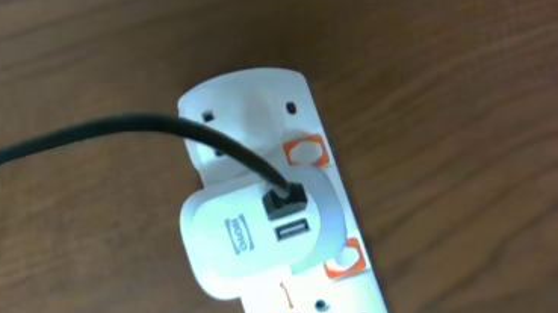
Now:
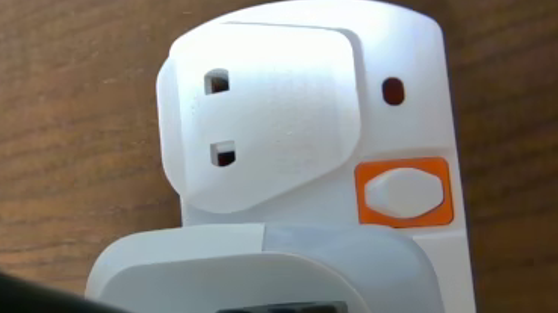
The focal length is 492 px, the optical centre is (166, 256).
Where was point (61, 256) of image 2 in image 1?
[122, 232]
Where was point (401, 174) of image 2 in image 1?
[303, 144]
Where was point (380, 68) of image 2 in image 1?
[283, 98]
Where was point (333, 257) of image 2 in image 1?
[290, 177]
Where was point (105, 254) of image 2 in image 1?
[187, 202]
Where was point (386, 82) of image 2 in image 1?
[287, 104]
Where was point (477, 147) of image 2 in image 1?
[331, 127]
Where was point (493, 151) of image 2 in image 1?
[339, 128]
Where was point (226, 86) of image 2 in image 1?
[212, 117]
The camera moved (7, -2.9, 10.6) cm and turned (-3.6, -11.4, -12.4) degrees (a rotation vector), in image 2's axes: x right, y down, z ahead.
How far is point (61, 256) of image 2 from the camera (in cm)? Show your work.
Match in image 1: (122, 232)
Lens distortion: small
Corrected for the turn = (122, 232) rotated by (3.6, 11.4, 12.4) degrees = (229, 203)
Disparity in x = 229 - 61 = 168 px
Pixels from centre = 229 - 166 = 63 px
Depth = (focal length × move right - pixels from centre × move ahead) / disparity = (492 × 7 - 63 × 10.6) / 168 = (3444 - 667.8) / 168 = 2776.2 / 168 = 16.5 cm
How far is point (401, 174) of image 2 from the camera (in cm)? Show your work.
Match in image 1: (303, 144)
Lens distortion: small
Corrected for the turn = (303, 144) rotated by (3.6, 11.4, 12.4) degrees = (446, 147)
Disparity in x = 446 - 401 = 45 px
Pixels from centre = 446 - 166 = 280 px
Depth = (focal length × move right - pixels from centre × move ahead) / disparity = (492 × 7 - 280 × 10.6) / 45 = (3444 - 2968) / 45 = 476 / 45 = 10.6 cm
